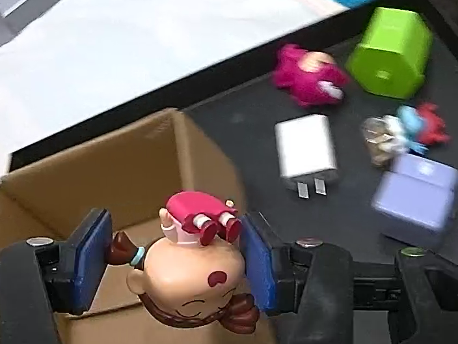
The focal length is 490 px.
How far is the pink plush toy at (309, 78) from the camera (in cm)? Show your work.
True size ≈ 4.4 cm
Edges: (301, 106), (317, 51)
Size in pixels = sqrt((317 - 301)^2 + (106 - 51)^2) = 57 px
Depth = focal length * true size / size in pixels = 490 * 4.4 / 57 = 37.8 cm
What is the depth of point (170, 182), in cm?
33.3
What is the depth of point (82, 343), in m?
0.311
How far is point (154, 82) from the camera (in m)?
0.474
